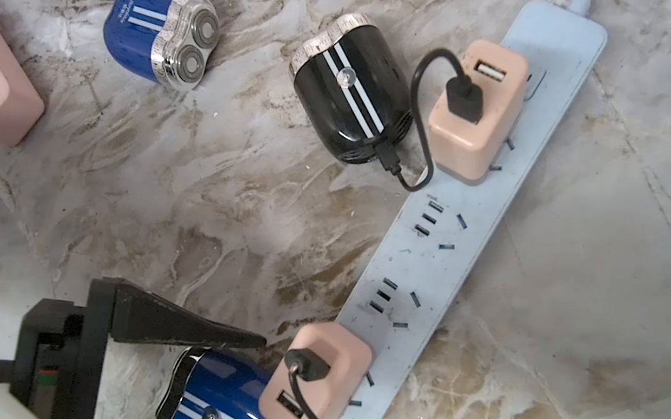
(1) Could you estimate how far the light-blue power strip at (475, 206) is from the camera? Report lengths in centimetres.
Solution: about 19.9 centimetres
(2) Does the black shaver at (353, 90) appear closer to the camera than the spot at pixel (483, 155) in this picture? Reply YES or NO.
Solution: NO
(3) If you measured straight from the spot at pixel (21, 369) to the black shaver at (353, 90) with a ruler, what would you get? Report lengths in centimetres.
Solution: about 18.1 centimetres
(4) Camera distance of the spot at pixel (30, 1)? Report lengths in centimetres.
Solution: about 37.1 centimetres
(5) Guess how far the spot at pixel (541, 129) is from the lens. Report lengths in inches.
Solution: about 7.9 inches
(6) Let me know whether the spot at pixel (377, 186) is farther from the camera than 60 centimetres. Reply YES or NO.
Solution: NO
